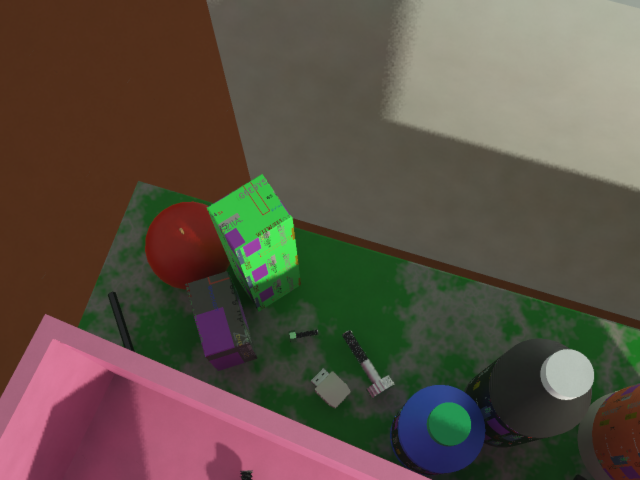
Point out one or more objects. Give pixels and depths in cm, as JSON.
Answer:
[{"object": "bottle", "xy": [438, 431], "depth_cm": 56.1}, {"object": "box", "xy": [221, 321], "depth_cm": 64.1}]

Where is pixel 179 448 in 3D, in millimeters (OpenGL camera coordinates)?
(-122, -180, -685)

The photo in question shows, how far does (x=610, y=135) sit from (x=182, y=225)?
0.469 metres

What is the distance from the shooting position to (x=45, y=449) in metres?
0.613

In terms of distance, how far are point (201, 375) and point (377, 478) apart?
241 mm

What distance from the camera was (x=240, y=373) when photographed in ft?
2.320

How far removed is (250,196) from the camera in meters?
0.557

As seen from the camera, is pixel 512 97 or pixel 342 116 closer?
pixel 512 97

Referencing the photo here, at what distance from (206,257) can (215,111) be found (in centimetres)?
88.1

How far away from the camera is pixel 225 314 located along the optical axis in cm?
64.3

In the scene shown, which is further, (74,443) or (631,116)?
(631,116)

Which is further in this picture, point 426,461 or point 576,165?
point 576,165

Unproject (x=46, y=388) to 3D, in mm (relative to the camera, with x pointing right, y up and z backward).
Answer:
(-196, -107, -569)

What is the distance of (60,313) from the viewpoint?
1.393m

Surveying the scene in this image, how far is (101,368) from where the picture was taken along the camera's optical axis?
666mm

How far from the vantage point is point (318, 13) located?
797 mm

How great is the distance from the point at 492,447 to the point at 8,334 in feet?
3.225

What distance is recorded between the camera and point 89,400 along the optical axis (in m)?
0.667
